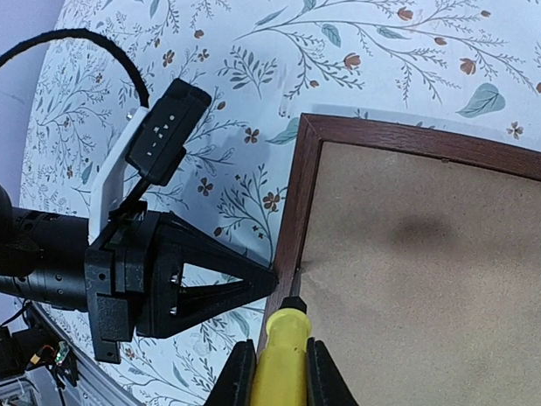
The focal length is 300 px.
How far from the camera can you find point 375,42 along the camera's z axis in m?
0.166

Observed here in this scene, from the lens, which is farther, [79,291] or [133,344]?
[133,344]

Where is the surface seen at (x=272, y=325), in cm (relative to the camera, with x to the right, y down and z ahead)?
(0.1, 4.3, 9.9)

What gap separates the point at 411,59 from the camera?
157mm

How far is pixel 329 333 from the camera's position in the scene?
0.563ft

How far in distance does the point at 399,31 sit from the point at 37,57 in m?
0.575

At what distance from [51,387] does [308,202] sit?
585mm

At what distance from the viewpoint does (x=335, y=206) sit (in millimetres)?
170

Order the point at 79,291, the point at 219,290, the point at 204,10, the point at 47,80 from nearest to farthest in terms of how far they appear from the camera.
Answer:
the point at 79,291 → the point at 219,290 → the point at 204,10 → the point at 47,80

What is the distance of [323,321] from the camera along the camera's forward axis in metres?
0.173

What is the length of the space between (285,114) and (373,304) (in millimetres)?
133

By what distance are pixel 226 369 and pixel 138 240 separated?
0.085m

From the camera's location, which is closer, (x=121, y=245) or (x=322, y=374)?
(x=322, y=374)

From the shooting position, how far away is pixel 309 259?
17.7cm

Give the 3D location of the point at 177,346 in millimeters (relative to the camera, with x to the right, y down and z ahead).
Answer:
(-82, 126, 233)

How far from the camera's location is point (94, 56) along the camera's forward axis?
0.289 meters

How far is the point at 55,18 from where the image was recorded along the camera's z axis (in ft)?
1.188

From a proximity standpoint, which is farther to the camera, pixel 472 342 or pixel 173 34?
pixel 173 34

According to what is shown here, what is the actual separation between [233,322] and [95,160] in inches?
8.58

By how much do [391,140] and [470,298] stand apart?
10.2 cm

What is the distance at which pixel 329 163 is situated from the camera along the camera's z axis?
171 mm

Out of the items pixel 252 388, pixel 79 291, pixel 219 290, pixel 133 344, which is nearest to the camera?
pixel 252 388

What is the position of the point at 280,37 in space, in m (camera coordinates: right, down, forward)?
(0.007, -0.119, 0.192)
